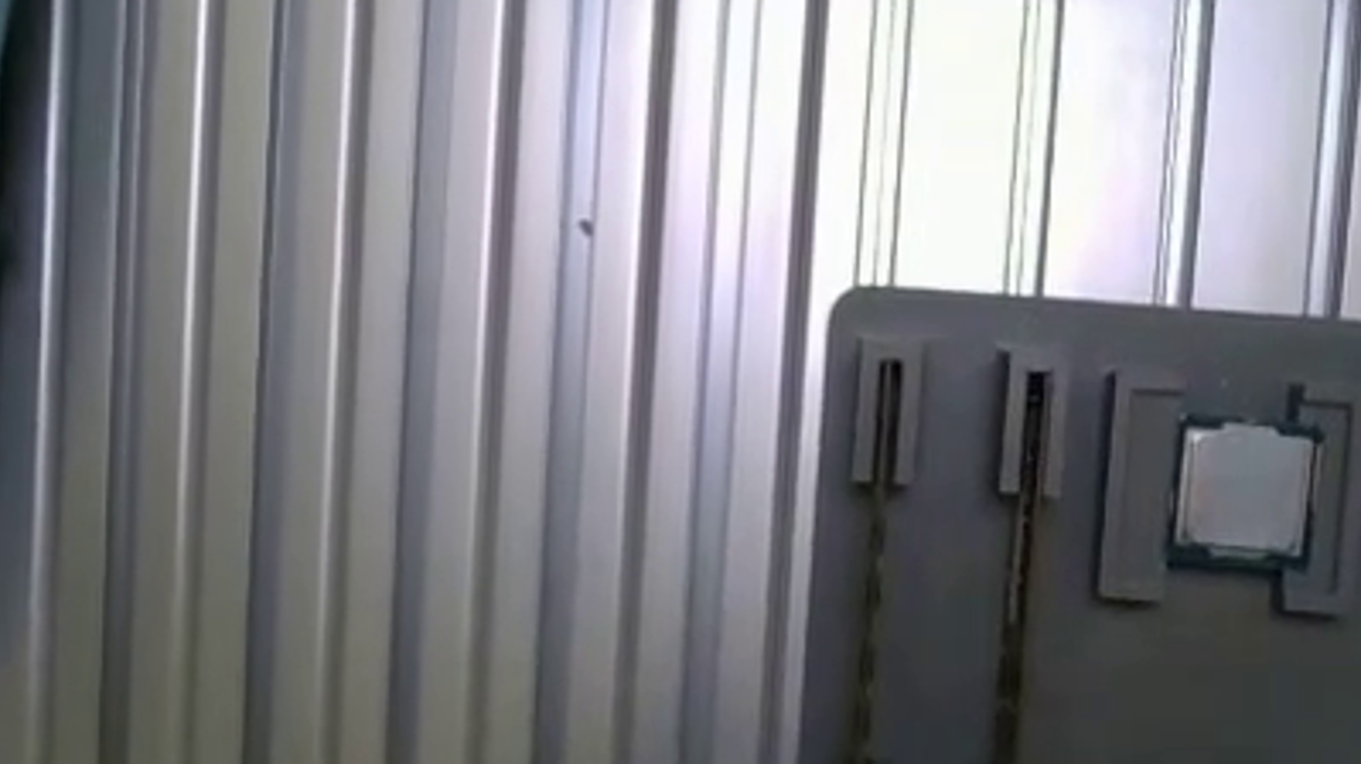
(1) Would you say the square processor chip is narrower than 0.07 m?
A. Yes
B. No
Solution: A
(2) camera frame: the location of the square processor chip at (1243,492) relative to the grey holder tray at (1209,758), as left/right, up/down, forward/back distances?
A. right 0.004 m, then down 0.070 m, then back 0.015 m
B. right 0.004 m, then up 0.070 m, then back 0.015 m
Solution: B
